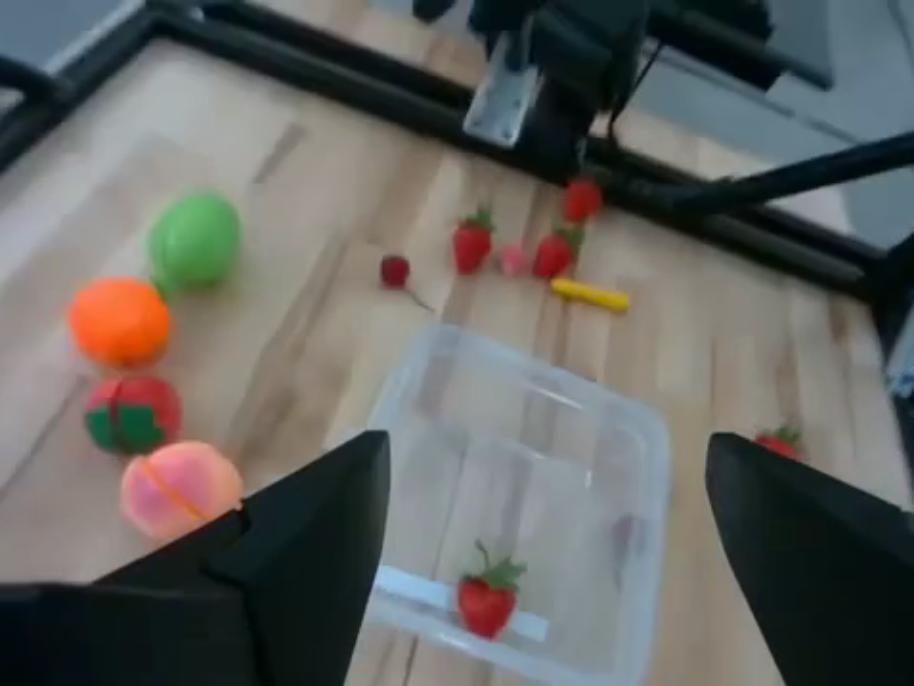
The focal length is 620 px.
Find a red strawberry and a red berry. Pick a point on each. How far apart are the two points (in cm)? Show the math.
Red strawberry: pixel (471, 239), depth ≈ 48.3 cm
Red berry: pixel (394, 266), depth ≈ 45.9 cm
Difference in the image plane ≈ 6.1 cm
Depth difference = 48.3 - 45.9 = 2.4 cm
Distance = √(difference in the image plane² + depth difference²) = √(6.1² + 2.4²) = 6.6 cm
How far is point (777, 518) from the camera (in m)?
0.085
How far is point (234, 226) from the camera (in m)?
0.420
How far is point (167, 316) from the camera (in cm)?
37.5
